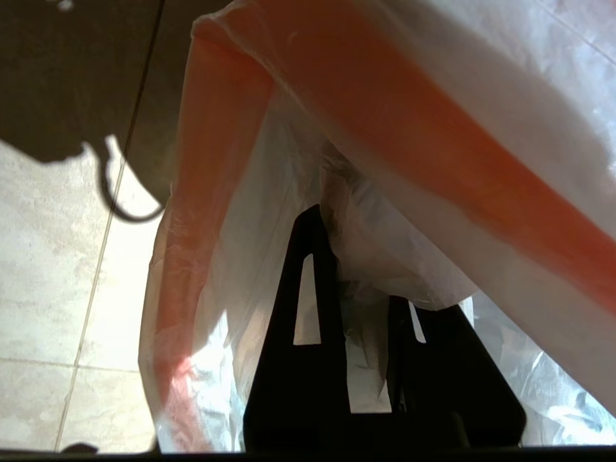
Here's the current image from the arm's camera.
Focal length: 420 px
> What is the distance between the camera and the surface at [5, 90] (cm)? Roughly is fine. Digits only.
30
> How far is it from the surface at [131, 420] over to the surface at [99, 285] (cm)? Roughly is fine. Digits only.
17
> The surface at [99, 285] is how far from the camera (cm)? Roughly is fine. Digits only.
38
> I'd like the distance from the camera to the surface at [69, 404]. (Unit: cm) Roughly is fine. Digits only.
42
